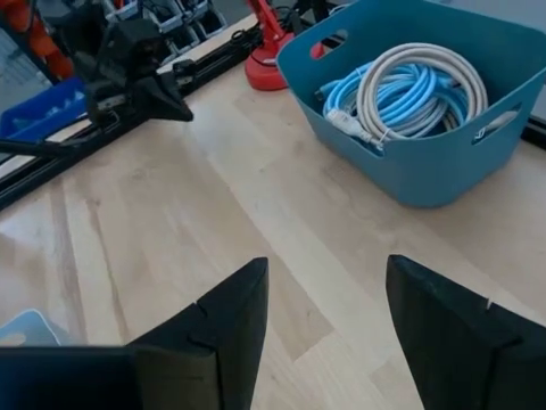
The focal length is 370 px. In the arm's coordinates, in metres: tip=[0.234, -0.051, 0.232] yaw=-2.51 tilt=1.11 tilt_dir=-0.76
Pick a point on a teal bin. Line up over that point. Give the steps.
Teal bin: pixel (437, 171)
Spot straight below the gripper: below the image
Gap right in the image ≈ 0.071 m
Gap up in the image ≈ 0.187 m
Image right, in the arm's axes = (cos(yaw), sin(yaw)) = (cos(-2.51), sin(-2.51)) = (-0.807, -0.590)
Image up, in the arm's axes = (-sin(yaw), cos(yaw)) = (0.590, -0.807)
Move = gap right · image right + gap up · image up = 0.071 · (-0.807, -0.590) + 0.187 · (0.590, -0.807) = (0.053, -0.193) m
Target = tip + move = (0.234, -0.051) + (0.053, -0.193) = (0.287, -0.244) m
Distance to move = √(0.053² + (-0.193)²) = 0.200 m
Lined up before moving (within 0.02 m)? 0.200 ≥ 0.02, so no
